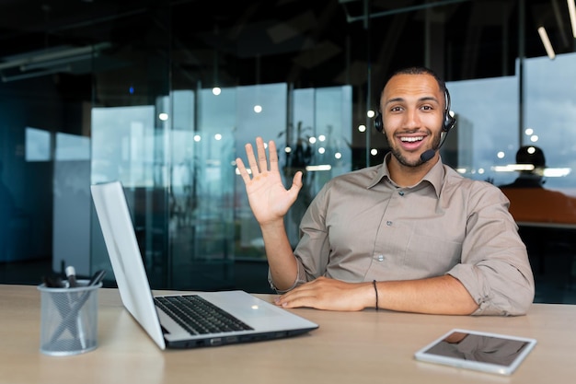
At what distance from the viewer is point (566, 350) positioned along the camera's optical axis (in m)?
0.98

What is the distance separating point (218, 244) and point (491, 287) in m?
3.91

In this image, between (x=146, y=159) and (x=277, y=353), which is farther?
(x=146, y=159)

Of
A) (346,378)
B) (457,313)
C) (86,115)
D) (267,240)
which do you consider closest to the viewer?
(346,378)

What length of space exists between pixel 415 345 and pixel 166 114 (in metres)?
4.27

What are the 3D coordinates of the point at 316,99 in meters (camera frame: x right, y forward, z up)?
(0.27, 4.84, 0.85)

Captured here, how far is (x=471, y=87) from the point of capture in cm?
446

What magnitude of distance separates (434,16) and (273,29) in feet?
4.99

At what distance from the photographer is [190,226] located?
497 centimetres

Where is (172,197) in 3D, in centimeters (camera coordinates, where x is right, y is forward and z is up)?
(-109, 491, -5)

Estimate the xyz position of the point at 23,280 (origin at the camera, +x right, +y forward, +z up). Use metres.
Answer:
(-2.84, 5.59, -0.95)

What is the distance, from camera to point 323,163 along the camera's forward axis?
4.73m

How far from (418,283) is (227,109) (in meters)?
3.91

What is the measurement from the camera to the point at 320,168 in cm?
475

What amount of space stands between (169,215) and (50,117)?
239 centimetres

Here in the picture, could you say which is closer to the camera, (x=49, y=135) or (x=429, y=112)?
(x=429, y=112)

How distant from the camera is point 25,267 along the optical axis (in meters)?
6.02

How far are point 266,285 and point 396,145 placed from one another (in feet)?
10.8

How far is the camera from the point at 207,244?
499 cm

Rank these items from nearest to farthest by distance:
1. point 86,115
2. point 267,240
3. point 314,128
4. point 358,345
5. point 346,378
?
point 346,378 → point 358,345 → point 267,240 → point 314,128 → point 86,115

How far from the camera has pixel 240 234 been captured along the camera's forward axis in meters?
5.02

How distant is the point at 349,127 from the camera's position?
4656 millimetres

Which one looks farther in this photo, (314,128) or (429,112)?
(314,128)
